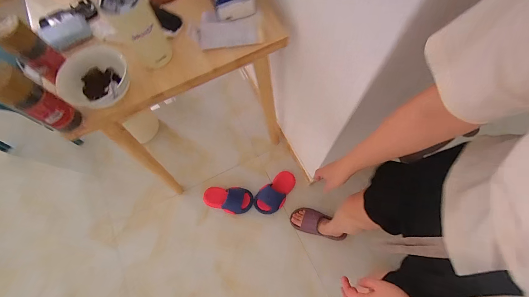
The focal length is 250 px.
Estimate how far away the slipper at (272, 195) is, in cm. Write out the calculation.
Edge pixels: (257, 210), (295, 177)
Real size across the line of sight ≈ 24.0 cm
Size in pixels = √((295 - 257)² + (210 - 177)²) = 50 px
Distance = focal length · real size / size in pixels = 250 · 24.0 / 50 = 120.0 cm
